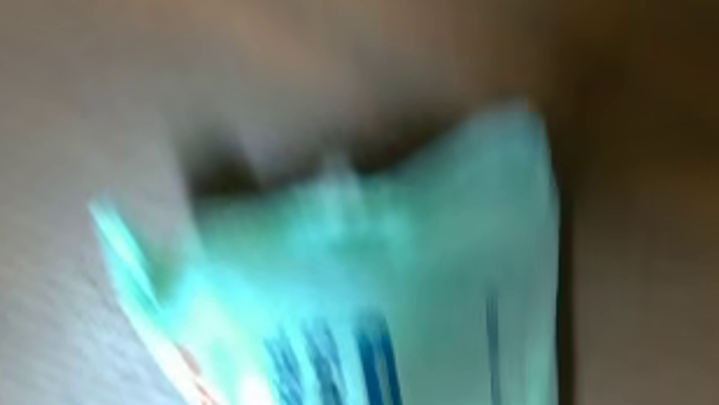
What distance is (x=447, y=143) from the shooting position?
12.9 centimetres

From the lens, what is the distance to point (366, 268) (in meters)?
0.130

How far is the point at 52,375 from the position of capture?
146 mm

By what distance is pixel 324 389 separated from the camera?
13.2cm

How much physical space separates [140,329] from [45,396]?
25 millimetres

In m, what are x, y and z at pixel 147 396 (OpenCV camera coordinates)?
(-0.041, 0.037, 0.145)

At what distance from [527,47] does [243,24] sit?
0.047 metres

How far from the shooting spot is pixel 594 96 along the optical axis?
0.125 metres

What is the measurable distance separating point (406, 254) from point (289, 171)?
0.025 metres

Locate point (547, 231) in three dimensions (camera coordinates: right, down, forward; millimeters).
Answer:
(32, 5, 128)

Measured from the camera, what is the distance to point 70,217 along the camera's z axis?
139 mm

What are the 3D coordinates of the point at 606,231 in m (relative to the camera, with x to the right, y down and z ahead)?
(0.042, 0.005, 0.129)

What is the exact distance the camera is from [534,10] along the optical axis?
0.123 metres

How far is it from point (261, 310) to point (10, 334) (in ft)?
0.170

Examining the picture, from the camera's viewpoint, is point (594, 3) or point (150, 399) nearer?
point (594, 3)

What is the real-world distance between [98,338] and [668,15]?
0.116 metres

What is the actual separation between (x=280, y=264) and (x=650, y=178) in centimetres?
6.5

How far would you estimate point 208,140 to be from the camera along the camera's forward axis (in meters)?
0.133

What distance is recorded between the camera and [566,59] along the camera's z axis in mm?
124
